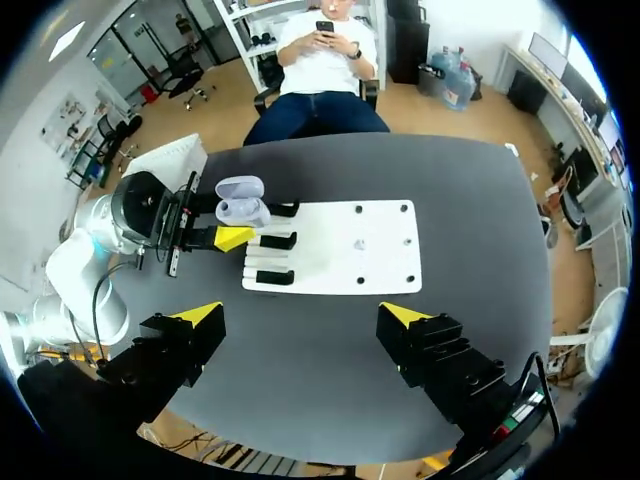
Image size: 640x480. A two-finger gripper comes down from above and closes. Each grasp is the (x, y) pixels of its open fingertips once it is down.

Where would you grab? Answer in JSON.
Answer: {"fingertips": [[278, 291], [280, 267]]}

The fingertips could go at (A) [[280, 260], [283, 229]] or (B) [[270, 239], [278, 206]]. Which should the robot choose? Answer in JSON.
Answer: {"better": "A", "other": "finger_hits_object"}

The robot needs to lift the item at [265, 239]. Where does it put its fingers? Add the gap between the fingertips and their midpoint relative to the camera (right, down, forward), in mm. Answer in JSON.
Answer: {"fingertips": [[280, 256], [282, 233]], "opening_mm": 41, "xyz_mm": [-45, 19, 356]}

